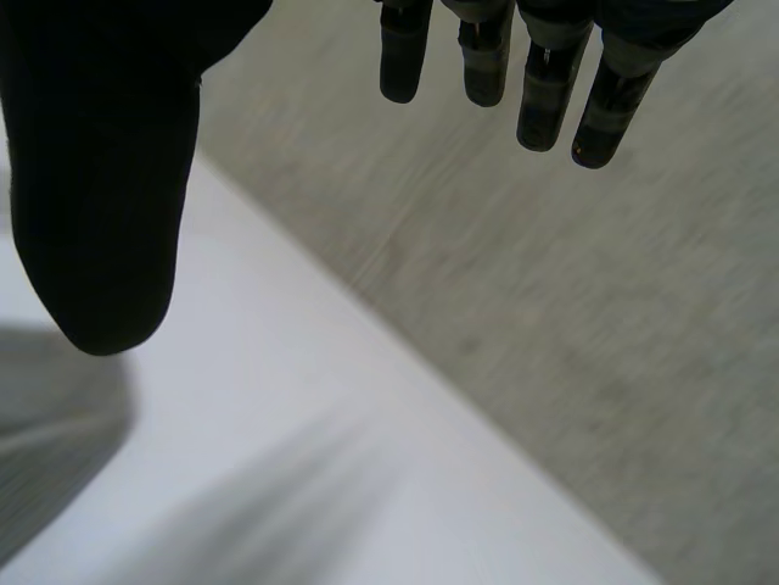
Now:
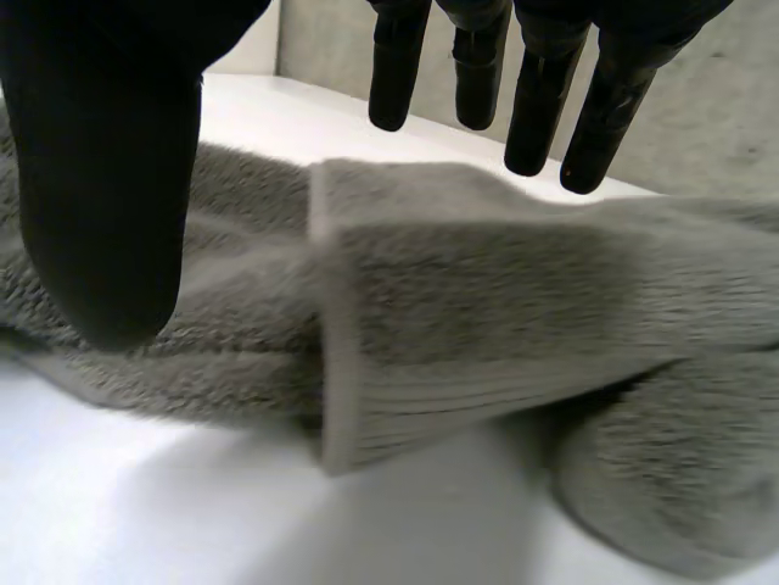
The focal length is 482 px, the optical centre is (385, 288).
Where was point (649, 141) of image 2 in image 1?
[414, 304]
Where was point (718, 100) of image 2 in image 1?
[464, 295]
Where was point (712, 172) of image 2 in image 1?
[448, 346]
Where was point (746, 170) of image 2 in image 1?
[468, 354]
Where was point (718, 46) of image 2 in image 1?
[474, 257]
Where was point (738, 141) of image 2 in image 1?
[468, 331]
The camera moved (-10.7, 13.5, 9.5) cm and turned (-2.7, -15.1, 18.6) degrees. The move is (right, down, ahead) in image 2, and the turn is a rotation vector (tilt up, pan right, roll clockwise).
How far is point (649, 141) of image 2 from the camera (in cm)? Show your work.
Match in image 1: (414, 304)
Lens distortion: small
Corrected for the turn = (414, 304) rotated by (2.7, 15.1, -18.6) degrees = (544, 250)
Parallax in y = 250 − 141 = 109 px
Pixels from centre = 250 − 288 = -38 px
Depth = (focal length × move down − pixels from centre × move ahead) ÷ parallax = (482 × 13.5 − (-38) × 9.5) ÷ 109 = (6507 − (-361)) ÷ 109 = 6868 ÷ 109 = 63.0 cm
